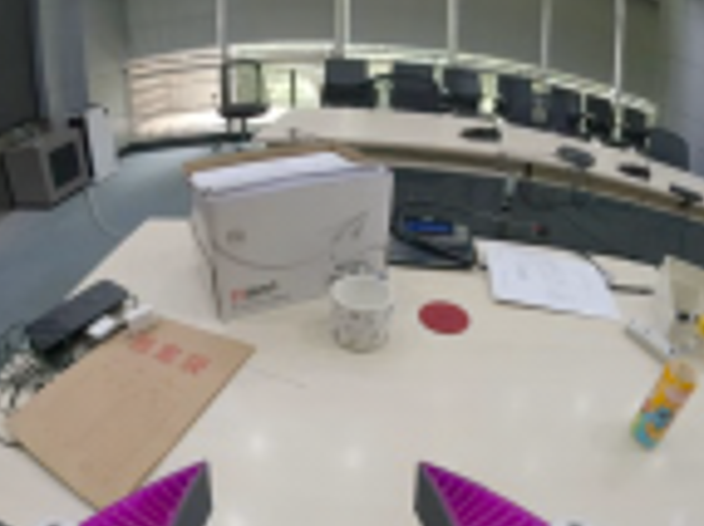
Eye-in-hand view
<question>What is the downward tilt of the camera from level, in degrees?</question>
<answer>29</answer>
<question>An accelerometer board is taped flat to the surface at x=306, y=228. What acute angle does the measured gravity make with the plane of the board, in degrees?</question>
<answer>0</answer>
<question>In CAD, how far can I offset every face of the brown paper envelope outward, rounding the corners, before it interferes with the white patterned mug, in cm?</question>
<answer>13</answer>
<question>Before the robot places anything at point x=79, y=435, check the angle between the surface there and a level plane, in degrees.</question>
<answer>3</answer>
